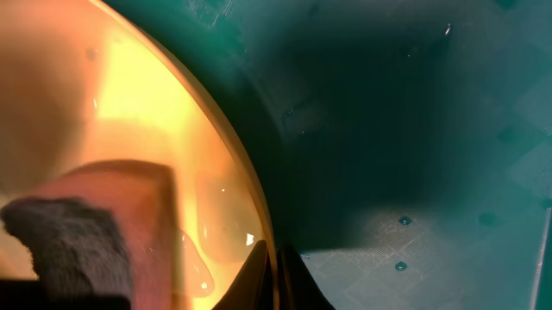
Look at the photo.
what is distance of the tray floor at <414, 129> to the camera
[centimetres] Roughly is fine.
around 8 centimetres

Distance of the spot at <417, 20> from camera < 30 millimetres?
no

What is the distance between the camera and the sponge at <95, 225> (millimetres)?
around 81 millimetres

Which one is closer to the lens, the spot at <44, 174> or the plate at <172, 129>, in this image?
the plate at <172, 129>

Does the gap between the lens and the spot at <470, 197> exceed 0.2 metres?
no

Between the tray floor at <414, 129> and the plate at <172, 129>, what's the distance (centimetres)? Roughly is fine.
around 7 centimetres

